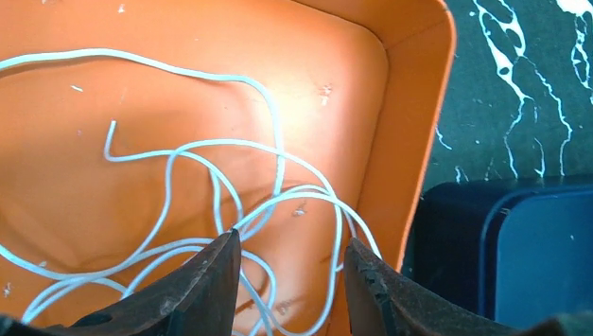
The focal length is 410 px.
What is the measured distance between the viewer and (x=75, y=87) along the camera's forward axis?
0.176 m

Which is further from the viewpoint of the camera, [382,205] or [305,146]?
[305,146]

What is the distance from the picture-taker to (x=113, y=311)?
0.073 m

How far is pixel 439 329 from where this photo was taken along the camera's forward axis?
5.9cm

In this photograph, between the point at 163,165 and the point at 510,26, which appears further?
the point at 510,26

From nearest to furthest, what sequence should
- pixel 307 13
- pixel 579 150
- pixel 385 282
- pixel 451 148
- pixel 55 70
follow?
pixel 385 282 → pixel 55 70 → pixel 307 13 → pixel 451 148 → pixel 579 150

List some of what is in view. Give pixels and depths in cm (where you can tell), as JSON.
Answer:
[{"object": "red tray", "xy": [394, 43], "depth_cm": 20.4}, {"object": "white cable", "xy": [185, 146]}]

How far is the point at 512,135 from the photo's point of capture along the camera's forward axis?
24.0 centimetres

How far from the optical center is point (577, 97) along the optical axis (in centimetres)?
25.1

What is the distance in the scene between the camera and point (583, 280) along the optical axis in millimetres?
257

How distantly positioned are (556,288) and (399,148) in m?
0.161

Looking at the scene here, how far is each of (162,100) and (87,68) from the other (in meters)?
0.033

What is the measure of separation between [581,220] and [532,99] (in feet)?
0.273

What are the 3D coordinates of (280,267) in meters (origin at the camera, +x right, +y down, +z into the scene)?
(-0.008, 0.050, 0.203)

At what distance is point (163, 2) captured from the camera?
18.5 cm

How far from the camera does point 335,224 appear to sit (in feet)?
0.690

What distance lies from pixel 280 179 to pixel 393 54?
0.085 metres

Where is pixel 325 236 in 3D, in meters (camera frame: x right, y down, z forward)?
(0.015, 0.035, 0.209)
